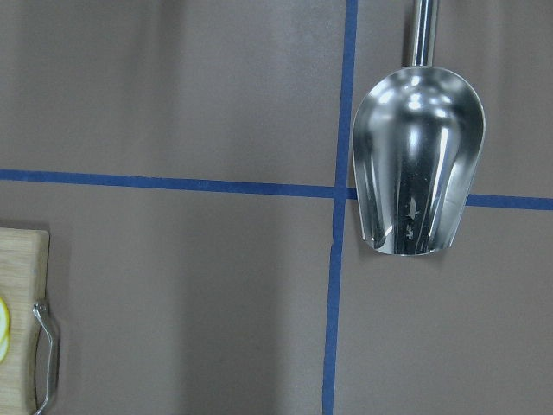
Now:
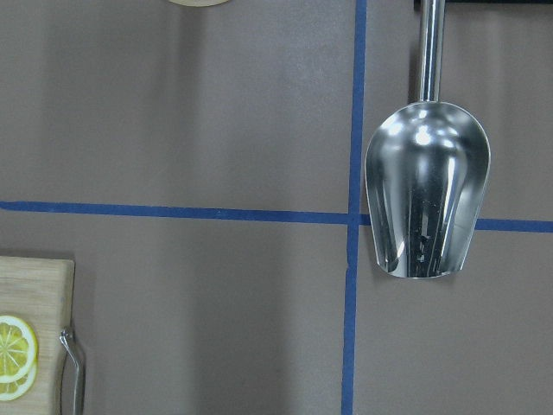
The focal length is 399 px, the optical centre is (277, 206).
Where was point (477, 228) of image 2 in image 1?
[469, 204]
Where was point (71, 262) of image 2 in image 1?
[45, 233]
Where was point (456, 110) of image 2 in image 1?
[451, 76]
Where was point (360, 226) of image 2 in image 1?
[347, 201]
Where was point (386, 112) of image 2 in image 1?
[377, 78]
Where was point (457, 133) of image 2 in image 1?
[451, 102]
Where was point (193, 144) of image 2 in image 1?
[173, 111]
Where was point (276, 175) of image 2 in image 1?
[260, 145]
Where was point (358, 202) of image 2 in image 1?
[345, 175]
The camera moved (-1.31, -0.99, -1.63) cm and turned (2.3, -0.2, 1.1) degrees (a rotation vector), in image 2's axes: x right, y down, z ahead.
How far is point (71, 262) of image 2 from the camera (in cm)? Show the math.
Same point in image 1: (45, 233)
Lens distortion: small
With the camera's turn undone = (45, 233) rotated by (-2.3, 0.2, -1.1) degrees = (47, 254)
Shift in x = 47 - 71 = -24 px
Pixels from centre = 47 - 277 = -230 px
Depth = (focal length * move right - pixels from centre * move ahead) / shift = (399 * (-1.31) - (-230) * (-1.63)) / (-24) = (-522.69 - 374.9) / (-24) = -897.59 / (-24) = 37.4 cm
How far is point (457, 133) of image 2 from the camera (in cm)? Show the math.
Same point in image 1: (451, 102)
Lens distortion: small
With the camera's turn undone = (451, 102) rotated by (-2.3, 0.2, -1.1) degrees = (449, 116)
Shift in y = 116 - 133 = -17 px
Pixels from centre = 116 - 206 = -90 px
Depth = (focal length * move down - pixels from centre * move ahead) / shift = (399 * (-0.99) - (-90) * (-1.63)) / (-17) = (-395.01 - 146.7) / (-17) = -541.71 / (-17) = 31.9 cm
